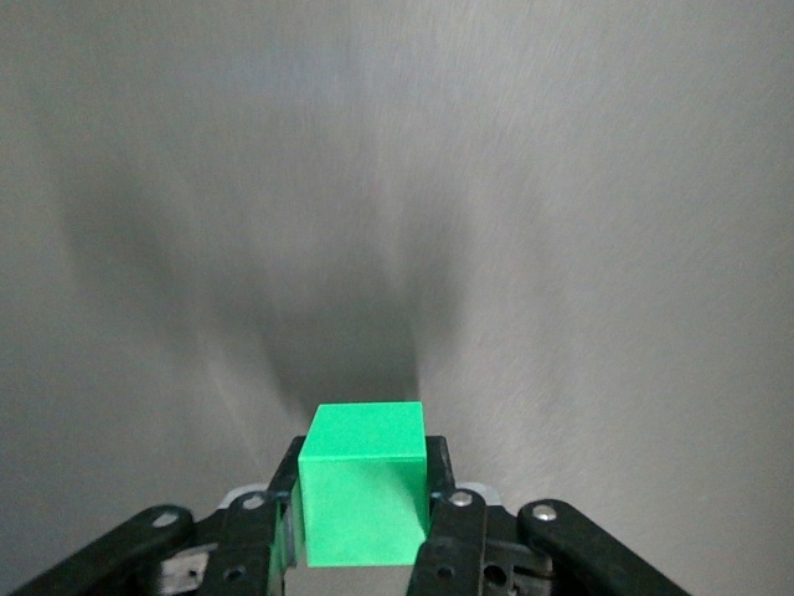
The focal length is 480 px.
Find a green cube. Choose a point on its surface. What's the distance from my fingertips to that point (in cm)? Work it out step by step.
Where the fingertips would meet: pixel (370, 485), depth ≈ 16.4 cm
Green cube: pixel (362, 460), depth ≈ 13.1 cm
Ahead = object depth − fingertip depth = 13.1 − 16.4 = -3.3 cm
Right of the fingertips ≈ 0.0 cm
Down from the fingertips ≈ -1.9 cm
Total distance = √(ahead² + right² + down²) = √((-3.3)² + 0.0² + (-1.9)²) = 3.8 cm
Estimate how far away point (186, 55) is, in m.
0.156
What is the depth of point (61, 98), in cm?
15.8
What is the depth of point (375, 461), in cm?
13.1
